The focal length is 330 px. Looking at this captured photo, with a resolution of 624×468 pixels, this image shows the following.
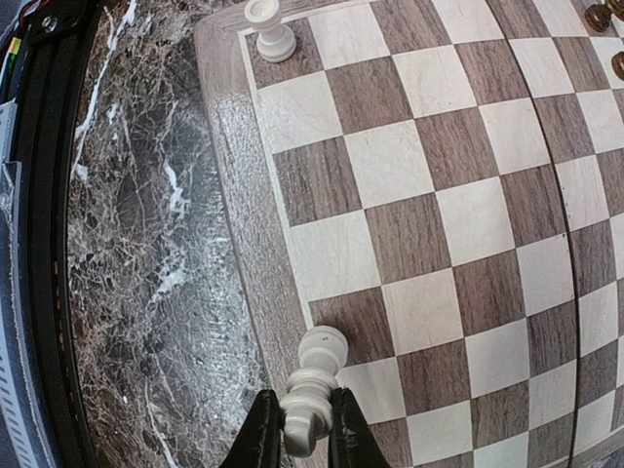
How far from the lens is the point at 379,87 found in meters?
0.126

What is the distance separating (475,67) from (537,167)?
0.051 meters

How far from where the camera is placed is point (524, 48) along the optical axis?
0.116 meters

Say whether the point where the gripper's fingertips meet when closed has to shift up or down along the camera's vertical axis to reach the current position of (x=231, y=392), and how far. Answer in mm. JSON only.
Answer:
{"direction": "down", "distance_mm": 33}

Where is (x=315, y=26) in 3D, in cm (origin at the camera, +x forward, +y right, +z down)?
(12.9, 0.6, -9.2)

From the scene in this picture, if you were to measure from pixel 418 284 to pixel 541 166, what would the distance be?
7.5 cm

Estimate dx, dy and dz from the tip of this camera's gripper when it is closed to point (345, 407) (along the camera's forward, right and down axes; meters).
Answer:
(-0.016, 0.010, -0.008)

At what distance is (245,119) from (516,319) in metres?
0.143

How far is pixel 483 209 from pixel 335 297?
7.0cm

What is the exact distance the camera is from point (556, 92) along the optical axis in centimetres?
11.4

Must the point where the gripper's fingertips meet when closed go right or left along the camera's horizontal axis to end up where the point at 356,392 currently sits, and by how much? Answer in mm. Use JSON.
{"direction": "right", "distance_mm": 22}

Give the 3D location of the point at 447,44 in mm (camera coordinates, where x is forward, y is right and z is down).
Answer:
(121, 63, -83)

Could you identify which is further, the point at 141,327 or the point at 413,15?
the point at 141,327

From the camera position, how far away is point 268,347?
13.5 centimetres

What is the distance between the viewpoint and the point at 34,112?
18.1 cm

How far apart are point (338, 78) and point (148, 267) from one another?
135 millimetres

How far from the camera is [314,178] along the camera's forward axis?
13.1 centimetres

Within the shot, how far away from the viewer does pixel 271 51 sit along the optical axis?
125 mm

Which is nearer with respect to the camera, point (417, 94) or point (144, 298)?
point (417, 94)

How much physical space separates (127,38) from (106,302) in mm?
168

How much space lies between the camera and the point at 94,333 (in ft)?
0.575

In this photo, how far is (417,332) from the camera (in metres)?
0.126

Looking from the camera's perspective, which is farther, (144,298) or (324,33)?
(144,298)

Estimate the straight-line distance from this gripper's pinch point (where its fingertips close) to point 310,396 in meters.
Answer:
0.012

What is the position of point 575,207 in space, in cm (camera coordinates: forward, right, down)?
(11.4, 12.1, -1.2)
